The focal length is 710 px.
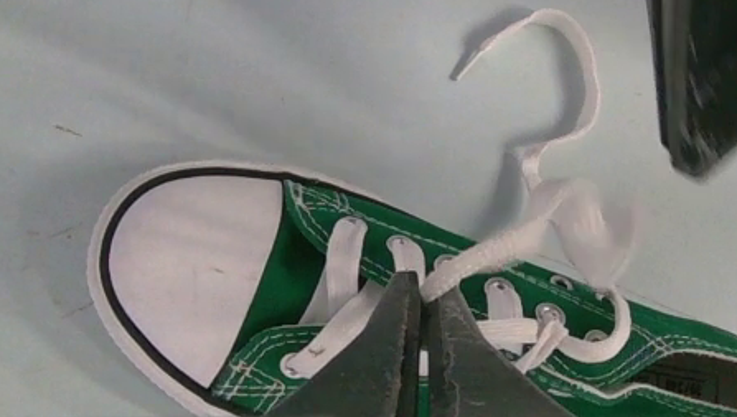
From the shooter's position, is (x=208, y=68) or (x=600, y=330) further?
(x=208, y=68)

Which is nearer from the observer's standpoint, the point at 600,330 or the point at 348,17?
the point at 600,330

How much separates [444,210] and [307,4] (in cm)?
10.5

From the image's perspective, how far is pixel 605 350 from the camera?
20.2 centimetres

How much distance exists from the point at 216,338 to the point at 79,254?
0.239 ft

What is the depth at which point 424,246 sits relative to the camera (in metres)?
0.23

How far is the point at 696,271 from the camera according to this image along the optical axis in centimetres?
29.5

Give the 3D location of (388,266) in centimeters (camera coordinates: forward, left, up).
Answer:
(22.3, -0.7, -1.8)

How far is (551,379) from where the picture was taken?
204 millimetres

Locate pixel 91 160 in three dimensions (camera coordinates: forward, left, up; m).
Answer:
(0.275, 0.102, 0.018)

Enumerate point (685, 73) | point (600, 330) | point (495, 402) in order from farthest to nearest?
point (600, 330)
point (685, 73)
point (495, 402)

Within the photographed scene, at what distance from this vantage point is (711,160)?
0.19 m

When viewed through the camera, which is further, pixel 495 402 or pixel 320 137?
pixel 320 137

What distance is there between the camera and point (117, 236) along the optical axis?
0.758ft

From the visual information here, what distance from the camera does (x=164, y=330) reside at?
22.8 centimetres

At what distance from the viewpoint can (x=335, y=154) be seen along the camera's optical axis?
11.34 inches

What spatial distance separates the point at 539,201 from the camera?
29.0cm

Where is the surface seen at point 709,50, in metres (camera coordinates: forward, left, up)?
(0.170, -0.086, 0.040)

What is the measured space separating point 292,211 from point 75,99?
0.11 metres

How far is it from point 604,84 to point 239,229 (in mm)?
181

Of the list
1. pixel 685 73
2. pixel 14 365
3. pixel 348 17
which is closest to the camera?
pixel 685 73

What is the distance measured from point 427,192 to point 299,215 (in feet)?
0.24
